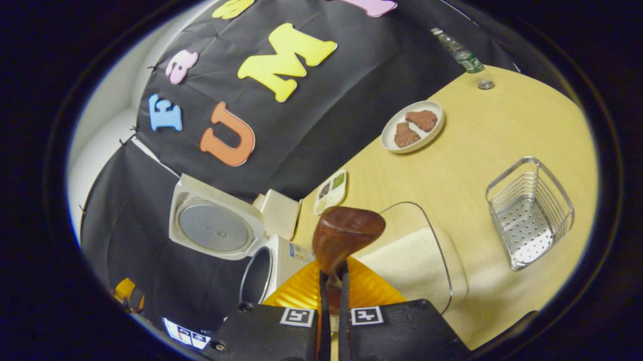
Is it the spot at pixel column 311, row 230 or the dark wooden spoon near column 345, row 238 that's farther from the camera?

The spot at pixel column 311, row 230.

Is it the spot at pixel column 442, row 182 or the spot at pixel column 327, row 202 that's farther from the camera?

The spot at pixel column 327, row 202.

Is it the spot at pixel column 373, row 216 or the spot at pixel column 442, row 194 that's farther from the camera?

The spot at pixel column 442, row 194.

